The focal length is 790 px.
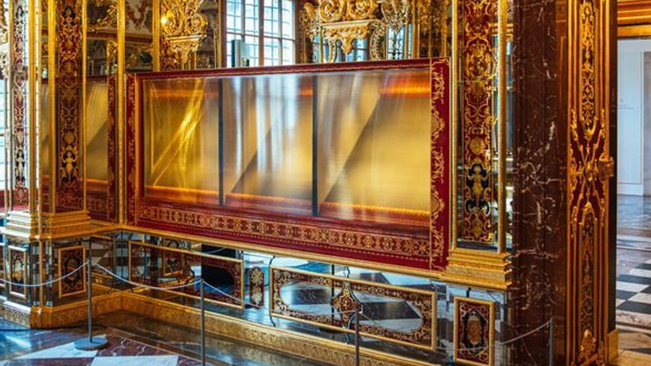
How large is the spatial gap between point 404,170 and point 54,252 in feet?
10.4

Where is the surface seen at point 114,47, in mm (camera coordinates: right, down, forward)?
(-1844, -1184, 6880)

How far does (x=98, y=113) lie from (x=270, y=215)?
2237mm

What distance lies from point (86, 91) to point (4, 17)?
91 centimetres

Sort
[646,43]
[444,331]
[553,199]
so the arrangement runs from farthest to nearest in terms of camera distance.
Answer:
[646,43], [444,331], [553,199]

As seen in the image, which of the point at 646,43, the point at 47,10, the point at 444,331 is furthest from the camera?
the point at 646,43

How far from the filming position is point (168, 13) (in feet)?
21.9

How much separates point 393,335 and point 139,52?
3440 millimetres

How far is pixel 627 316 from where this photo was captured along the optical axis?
267 inches

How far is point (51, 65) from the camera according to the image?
252 inches

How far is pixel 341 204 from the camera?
5500 mm

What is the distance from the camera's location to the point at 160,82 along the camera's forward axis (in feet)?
21.9

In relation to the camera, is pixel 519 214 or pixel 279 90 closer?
pixel 519 214

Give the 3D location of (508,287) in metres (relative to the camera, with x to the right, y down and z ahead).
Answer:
(1.04, 0.59, 4.51)

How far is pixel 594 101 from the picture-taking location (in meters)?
4.91

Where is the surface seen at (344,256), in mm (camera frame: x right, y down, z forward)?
(129, 503, 5412)

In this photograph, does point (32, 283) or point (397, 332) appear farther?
point (32, 283)

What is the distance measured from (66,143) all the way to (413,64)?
3.22m

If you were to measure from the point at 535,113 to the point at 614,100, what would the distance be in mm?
1219

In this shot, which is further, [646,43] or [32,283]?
[646,43]

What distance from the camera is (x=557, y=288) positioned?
441cm

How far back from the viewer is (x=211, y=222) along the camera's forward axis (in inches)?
248

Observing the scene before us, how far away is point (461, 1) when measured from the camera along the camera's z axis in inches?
182
